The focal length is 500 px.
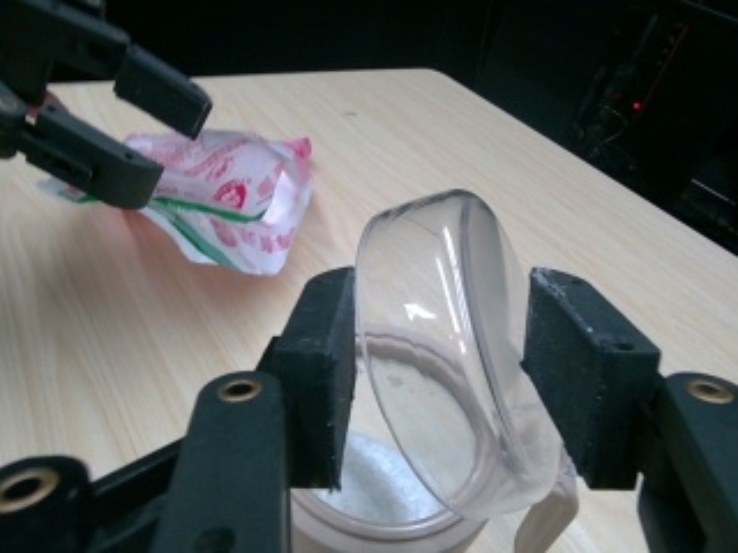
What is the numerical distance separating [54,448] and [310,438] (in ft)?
0.65

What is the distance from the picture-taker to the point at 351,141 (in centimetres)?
48.7

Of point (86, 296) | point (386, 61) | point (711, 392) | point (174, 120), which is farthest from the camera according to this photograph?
point (386, 61)

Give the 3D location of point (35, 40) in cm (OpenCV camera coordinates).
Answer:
(-13.4, -9.6, 20.9)

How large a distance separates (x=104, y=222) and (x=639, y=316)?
1.250 ft

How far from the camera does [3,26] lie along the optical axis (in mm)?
202

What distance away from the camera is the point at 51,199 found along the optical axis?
34.4 cm

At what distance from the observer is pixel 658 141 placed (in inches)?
65.34

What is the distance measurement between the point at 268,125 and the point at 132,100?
0.26 meters

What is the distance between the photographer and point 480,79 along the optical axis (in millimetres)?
1560

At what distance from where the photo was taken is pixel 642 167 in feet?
5.75

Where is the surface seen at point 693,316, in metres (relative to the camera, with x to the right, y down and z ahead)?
(0.253, 0.032, 0.375)

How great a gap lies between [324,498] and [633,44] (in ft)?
6.64

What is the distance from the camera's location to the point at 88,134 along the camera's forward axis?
0.570 ft

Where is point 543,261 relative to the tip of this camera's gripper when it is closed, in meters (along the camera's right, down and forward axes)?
(0.124, -0.019, 0.283)

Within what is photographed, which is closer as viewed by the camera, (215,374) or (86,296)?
(215,374)

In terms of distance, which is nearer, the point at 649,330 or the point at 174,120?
the point at 174,120

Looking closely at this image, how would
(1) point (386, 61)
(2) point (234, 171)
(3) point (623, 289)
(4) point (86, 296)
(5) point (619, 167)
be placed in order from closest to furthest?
(2) point (234, 171), (4) point (86, 296), (3) point (623, 289), (1) point (386, 61), (5) point (619, 167)

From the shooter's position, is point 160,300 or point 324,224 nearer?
point 160,300

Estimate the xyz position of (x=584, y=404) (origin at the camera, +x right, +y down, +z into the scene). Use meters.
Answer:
(0.033, 0.020, 0.076)

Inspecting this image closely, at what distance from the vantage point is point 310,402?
0.07 meters

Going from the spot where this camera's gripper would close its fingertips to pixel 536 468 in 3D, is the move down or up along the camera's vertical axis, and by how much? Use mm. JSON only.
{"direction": "down", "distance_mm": 31}

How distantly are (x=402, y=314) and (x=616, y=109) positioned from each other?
2.02 m

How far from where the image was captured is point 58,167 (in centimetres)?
17.6

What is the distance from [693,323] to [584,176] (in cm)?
22.2

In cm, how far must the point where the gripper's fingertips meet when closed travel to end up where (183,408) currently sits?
17.8

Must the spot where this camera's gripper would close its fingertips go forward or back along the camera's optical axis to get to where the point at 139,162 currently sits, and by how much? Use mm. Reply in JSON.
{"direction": "forward", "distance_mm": 66}
